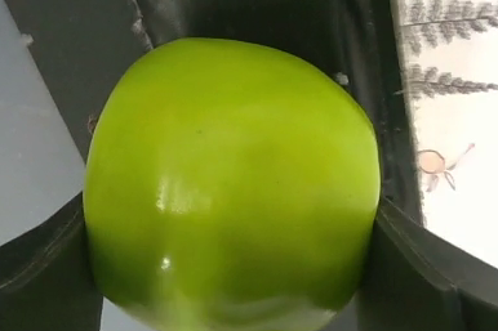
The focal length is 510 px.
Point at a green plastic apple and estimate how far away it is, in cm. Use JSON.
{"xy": [231, 191], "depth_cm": 10.5}
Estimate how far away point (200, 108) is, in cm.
11.0
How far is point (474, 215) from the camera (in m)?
0.15
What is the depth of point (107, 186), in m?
0.11
